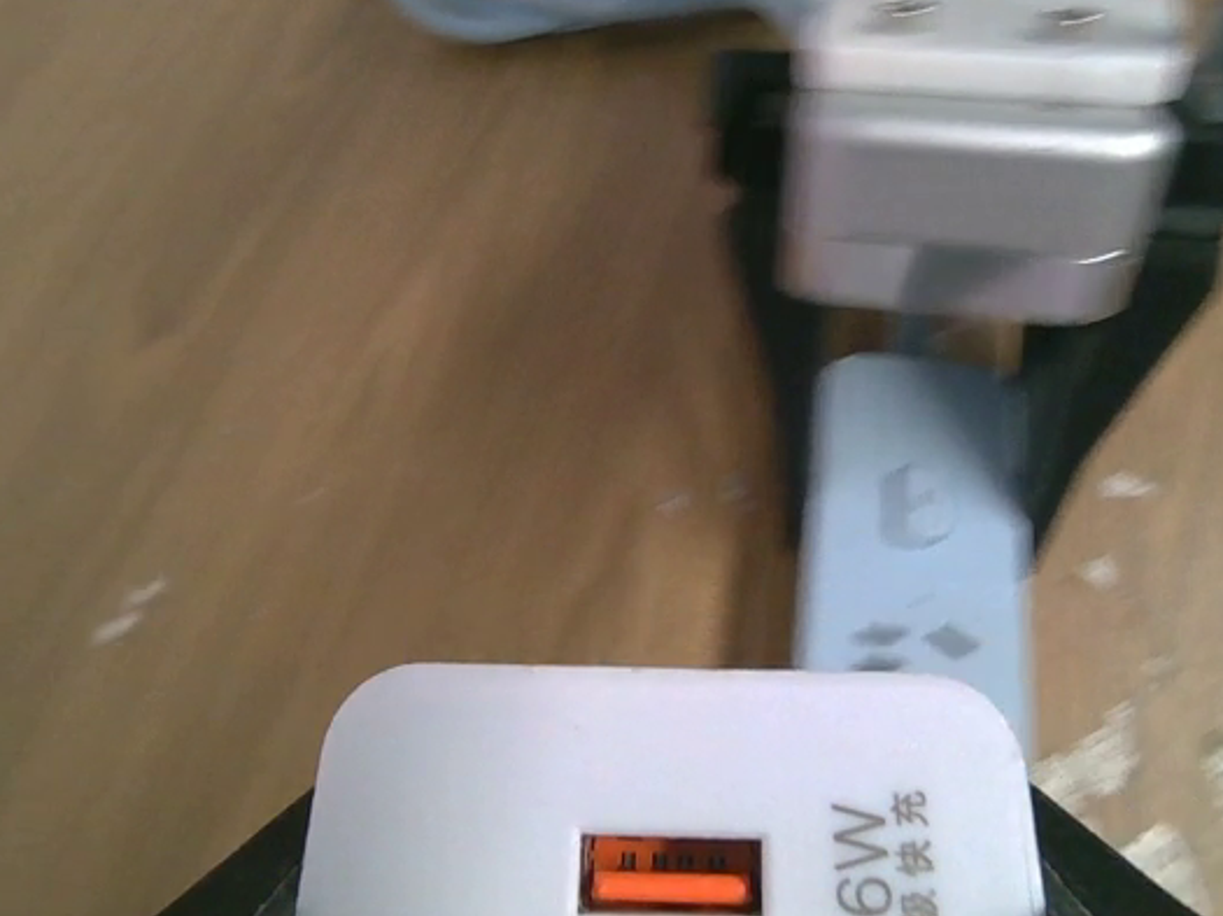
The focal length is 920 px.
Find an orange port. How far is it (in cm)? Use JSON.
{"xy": [630, 872], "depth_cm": 7.0}
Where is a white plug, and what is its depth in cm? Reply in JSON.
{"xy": [541, 842], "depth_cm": 6.9}
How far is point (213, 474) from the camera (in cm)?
23.4
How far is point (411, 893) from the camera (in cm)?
6.8
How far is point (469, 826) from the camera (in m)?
0.070
